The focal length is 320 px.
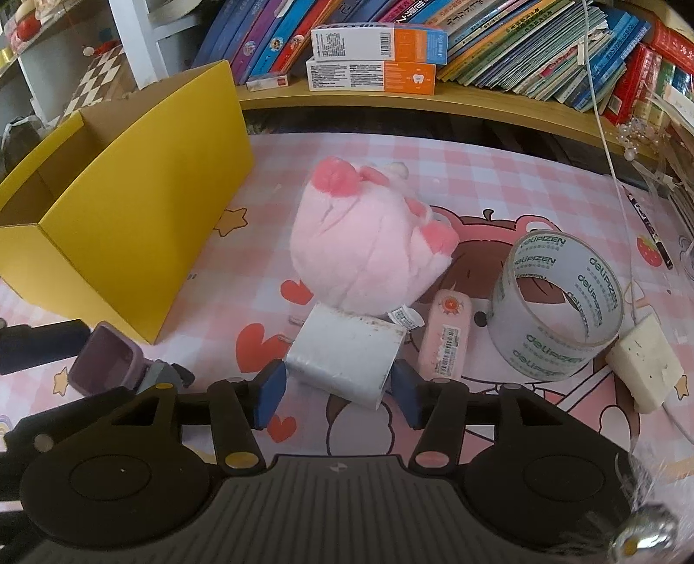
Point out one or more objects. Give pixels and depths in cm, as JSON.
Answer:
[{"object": "white charger block", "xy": [343, 355], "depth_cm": 13.9}]

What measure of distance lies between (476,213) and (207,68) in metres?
0.268

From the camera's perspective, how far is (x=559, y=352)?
13.4 cm

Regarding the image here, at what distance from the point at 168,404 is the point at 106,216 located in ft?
0.430

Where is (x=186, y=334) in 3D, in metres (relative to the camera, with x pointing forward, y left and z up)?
(0.200, 0.101, -0.030)

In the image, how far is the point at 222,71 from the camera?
0.217 m

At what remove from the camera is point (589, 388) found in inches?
5.88

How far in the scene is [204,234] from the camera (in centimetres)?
24.9

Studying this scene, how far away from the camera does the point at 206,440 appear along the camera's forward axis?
152 millimetres

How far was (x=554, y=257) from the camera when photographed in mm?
179

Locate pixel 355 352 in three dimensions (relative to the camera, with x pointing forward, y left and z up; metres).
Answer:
(0.139, -0.008, -0.027)

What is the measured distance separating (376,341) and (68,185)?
1.320 ft

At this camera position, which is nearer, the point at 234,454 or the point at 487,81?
the point at 234,454

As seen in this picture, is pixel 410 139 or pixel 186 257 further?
pixel 410 139

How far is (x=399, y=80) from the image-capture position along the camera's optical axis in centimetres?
29.8

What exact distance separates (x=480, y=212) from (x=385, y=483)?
0.244 m

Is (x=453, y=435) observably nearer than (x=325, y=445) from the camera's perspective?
Yes

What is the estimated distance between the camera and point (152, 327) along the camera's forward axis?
0.638 ft
